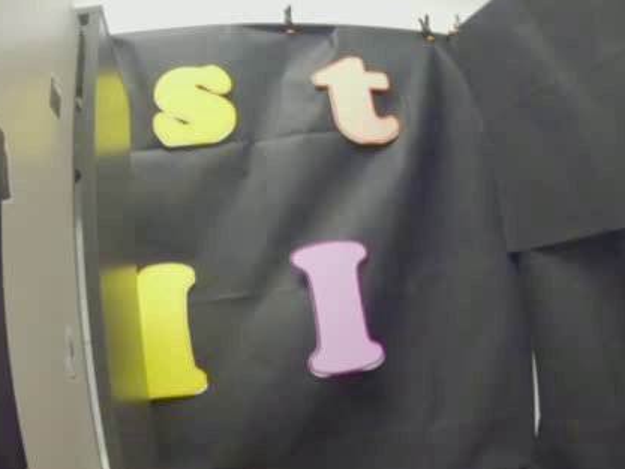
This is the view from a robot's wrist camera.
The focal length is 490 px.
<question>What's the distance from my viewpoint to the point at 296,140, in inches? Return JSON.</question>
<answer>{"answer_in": 42.6}</answer>
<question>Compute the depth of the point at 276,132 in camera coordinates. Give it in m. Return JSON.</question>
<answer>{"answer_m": 1.092}</answer>
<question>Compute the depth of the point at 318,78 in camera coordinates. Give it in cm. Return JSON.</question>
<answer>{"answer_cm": 113.4}</answer>
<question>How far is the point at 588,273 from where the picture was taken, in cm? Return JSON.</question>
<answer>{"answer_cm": 82.4}</answer>
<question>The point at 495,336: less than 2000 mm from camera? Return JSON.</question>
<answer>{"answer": true}</answer>
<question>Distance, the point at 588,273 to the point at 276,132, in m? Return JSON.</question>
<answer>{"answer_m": 0.748}</answer>
